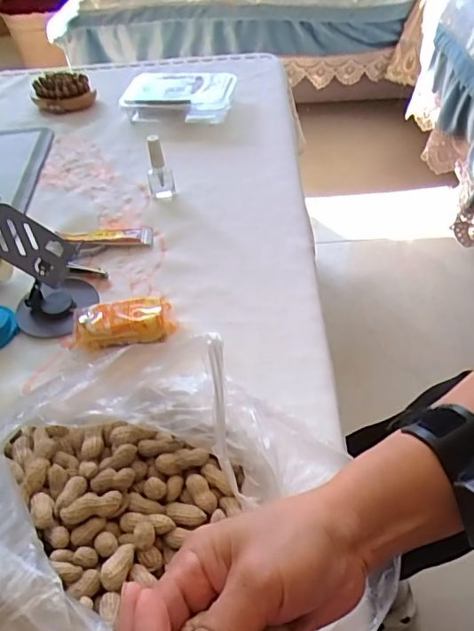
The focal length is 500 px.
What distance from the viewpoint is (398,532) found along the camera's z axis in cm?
25.8

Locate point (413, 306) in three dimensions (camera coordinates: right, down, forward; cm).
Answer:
(36.3, -1.9, 103.5)

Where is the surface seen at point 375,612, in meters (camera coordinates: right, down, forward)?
(0.078, 0.167, 0.281)

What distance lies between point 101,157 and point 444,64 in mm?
819

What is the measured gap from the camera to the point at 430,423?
0.931 ft

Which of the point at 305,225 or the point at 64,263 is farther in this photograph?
the point at 305,225

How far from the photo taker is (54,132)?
759 millimetres

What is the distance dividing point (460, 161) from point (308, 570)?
105.0cm

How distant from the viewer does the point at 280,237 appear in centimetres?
57.6

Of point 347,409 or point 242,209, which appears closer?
point 242,209

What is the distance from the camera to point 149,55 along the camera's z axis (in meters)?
1.432

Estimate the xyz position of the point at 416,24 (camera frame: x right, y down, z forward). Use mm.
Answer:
(468, -760, 1307)

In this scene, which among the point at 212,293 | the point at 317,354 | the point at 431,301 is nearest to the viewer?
the point at 317,354

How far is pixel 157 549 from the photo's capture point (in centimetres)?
33.4

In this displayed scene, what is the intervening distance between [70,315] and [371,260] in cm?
81.4

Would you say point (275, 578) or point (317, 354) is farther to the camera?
point (317, 354)

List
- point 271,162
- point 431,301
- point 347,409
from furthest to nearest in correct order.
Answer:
point 431,301, point 347,409, point 271,162

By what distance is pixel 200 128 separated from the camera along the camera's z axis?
75.4 centimetres

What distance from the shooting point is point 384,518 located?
0.831 feet

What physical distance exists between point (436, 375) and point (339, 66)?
96.6 centimetres

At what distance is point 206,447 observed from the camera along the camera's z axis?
1.215 ft

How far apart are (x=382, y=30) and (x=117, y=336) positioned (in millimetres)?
1262

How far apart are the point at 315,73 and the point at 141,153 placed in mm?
928
